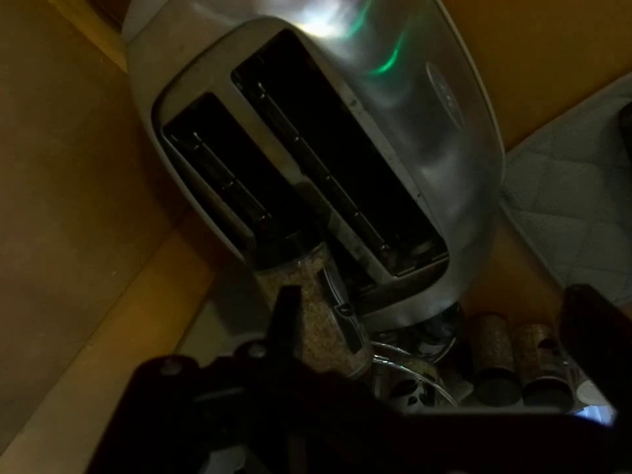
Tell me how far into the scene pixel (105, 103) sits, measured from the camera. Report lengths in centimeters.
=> I'd estimate 35.2cm.
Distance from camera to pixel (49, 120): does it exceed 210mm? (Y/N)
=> Y
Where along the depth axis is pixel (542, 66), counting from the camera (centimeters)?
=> Pixel (542, 66) sits about 35.1cm away.
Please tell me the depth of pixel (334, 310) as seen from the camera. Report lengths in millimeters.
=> I'd say 252mm.
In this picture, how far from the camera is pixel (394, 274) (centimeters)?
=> Around 27.8cm.
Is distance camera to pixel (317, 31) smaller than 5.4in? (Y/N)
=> N
